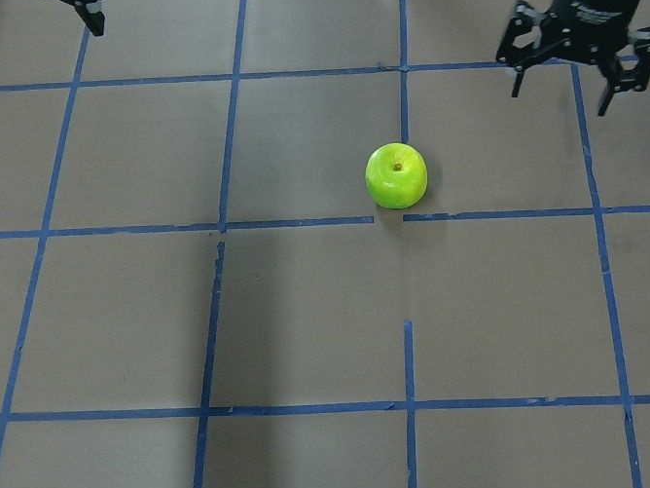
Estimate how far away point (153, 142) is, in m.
0.954
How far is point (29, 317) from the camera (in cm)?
86.1
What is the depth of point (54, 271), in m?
0.877
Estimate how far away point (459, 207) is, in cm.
88.8
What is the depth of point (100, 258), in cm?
88.9
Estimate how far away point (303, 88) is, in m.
0.982
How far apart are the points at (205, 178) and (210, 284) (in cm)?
15.5
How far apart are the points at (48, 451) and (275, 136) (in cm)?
48.0
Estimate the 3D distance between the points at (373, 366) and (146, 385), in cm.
27.2
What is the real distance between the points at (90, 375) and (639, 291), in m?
0.675
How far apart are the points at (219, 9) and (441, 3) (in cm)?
34.1
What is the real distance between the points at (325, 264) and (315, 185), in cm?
11.4
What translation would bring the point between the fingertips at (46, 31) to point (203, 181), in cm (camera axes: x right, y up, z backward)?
3.6, -10.2, -35.0
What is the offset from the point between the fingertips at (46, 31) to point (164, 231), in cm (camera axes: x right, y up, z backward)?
-0.9, -16.9, -32.7
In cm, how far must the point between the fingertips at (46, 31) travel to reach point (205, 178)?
36.9
